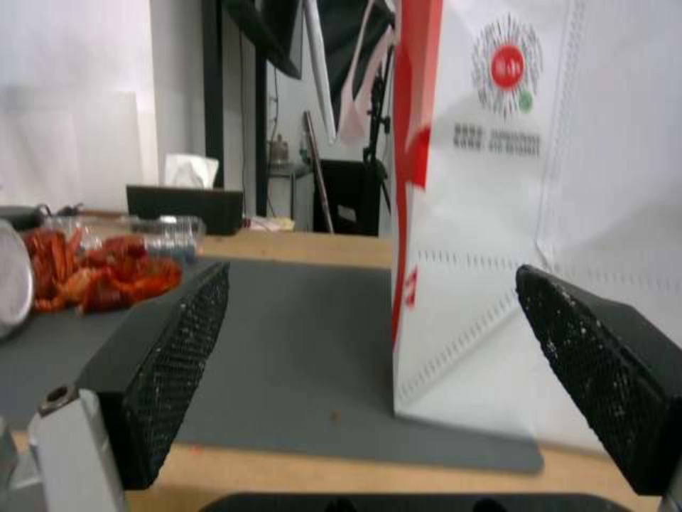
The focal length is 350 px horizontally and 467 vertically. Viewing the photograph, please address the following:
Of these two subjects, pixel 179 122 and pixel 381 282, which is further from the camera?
pixel 179 122

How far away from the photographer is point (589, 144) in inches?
8.54

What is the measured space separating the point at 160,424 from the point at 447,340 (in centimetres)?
21.0

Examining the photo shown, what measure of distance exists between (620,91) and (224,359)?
1.156ft

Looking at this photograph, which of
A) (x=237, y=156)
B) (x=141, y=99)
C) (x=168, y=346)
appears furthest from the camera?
(x=237, y=156)

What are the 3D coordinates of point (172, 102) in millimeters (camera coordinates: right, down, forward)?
(-438, -299, 902)

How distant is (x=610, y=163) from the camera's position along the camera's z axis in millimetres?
216

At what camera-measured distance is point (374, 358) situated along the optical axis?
0.35m

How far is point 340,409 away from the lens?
0.28 meters

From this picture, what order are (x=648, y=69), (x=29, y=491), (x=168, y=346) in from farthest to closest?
(x=648, y=69)
(x=168, y=346)
(x=29, y=491)

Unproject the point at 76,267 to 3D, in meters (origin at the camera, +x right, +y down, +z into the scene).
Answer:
(-0.326, 0.012, 0.423)

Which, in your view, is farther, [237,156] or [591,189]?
[237,156]

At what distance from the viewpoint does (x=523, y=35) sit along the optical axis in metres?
0.21

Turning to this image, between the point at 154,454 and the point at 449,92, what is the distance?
21.8cm

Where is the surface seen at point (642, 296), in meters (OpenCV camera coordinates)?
(0.201, 0.021, 0.223)

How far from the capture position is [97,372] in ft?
0.24

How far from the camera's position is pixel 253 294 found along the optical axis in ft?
1.59

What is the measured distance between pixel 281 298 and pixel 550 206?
339mm

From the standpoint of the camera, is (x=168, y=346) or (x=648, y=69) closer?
(x=168, y=346)

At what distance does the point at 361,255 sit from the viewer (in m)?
0.70

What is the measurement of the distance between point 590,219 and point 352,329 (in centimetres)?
24.9

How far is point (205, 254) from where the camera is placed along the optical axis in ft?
2.07

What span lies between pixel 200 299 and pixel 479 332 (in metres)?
0.21
